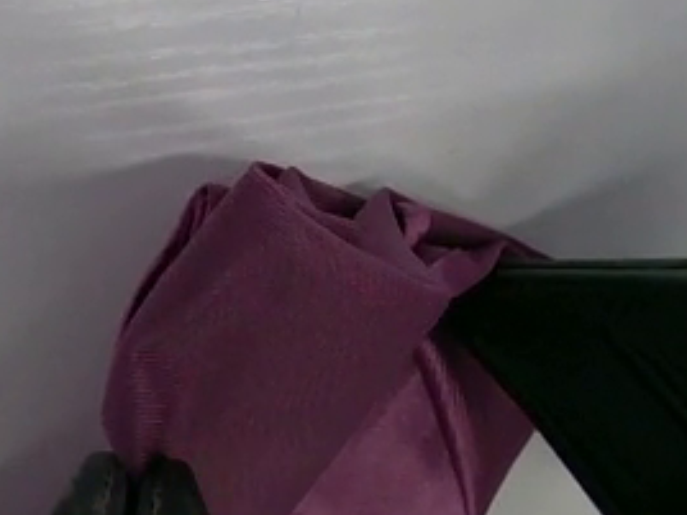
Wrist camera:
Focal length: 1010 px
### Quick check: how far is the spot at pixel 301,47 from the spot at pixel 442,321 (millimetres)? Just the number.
65

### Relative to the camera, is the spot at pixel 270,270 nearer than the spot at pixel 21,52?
yes

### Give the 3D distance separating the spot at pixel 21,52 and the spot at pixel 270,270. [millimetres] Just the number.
65

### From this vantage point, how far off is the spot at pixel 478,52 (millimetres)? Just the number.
220

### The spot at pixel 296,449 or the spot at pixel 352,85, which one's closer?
spot at pixel 296,449

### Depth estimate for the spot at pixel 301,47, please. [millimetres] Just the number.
201

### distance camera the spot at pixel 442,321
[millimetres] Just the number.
221

